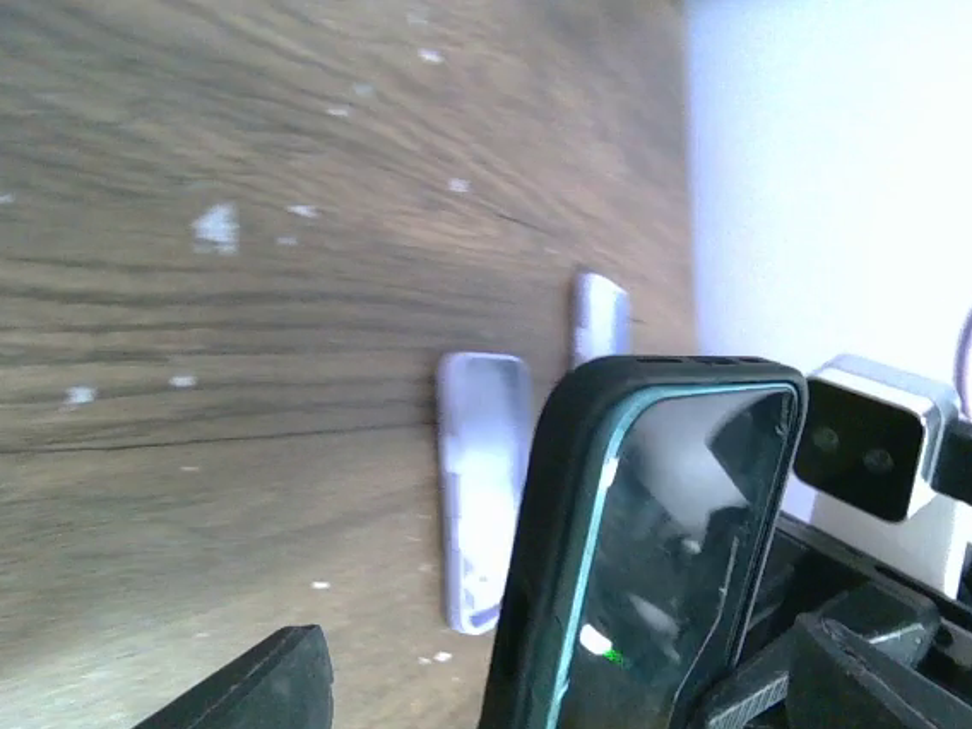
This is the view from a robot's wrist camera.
With respect to the fingertips, the phone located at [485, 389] shows up on the left side of the frame.
To get to the spot where the phone located at [485, 389] is, the black case located at [591, 392] should go, by the camera's axes, 4.5 centimeters left, 1.2 centimeters up and 29.1 centimeters forward.
